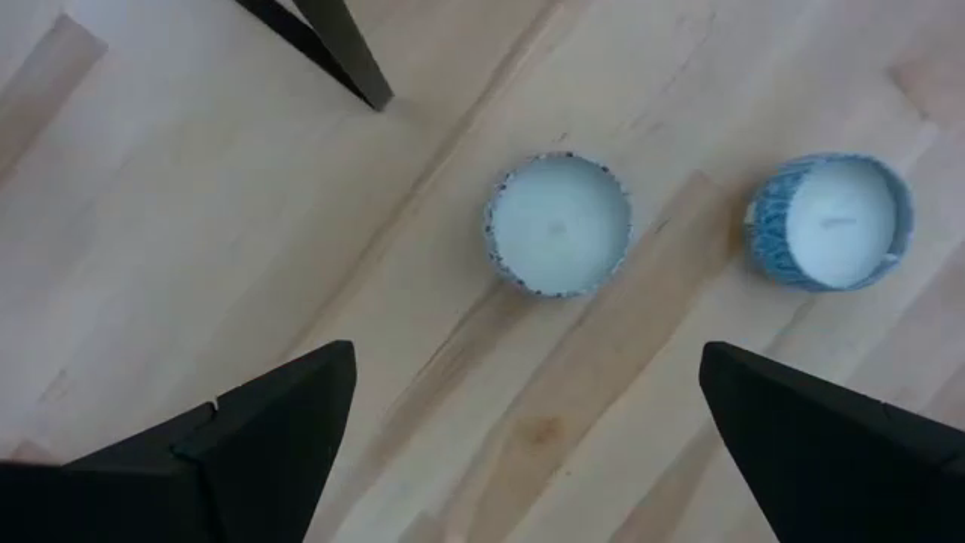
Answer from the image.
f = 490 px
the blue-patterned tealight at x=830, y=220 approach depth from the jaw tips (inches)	4.3
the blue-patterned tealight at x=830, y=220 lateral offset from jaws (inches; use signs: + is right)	+5.4
